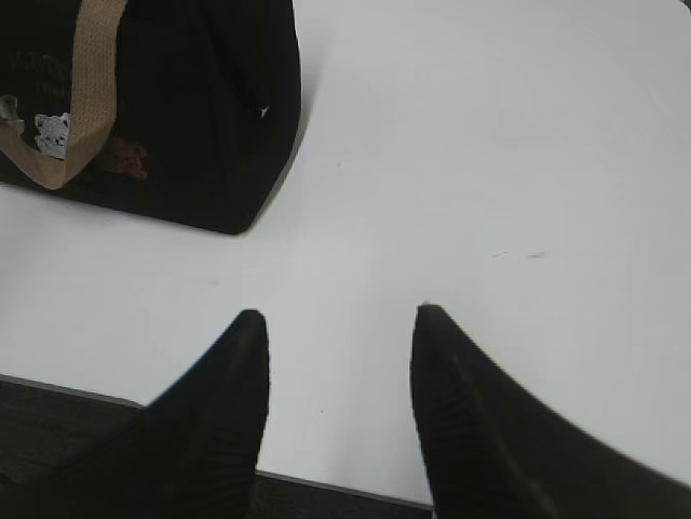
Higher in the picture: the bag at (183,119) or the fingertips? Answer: the bag at (183,119)
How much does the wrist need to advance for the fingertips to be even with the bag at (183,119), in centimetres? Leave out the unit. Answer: 23.3
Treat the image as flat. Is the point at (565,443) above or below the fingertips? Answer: below
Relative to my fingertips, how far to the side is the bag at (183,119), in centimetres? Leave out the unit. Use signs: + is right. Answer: -9.4
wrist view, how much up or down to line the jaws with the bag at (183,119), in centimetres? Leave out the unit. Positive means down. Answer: -0.5
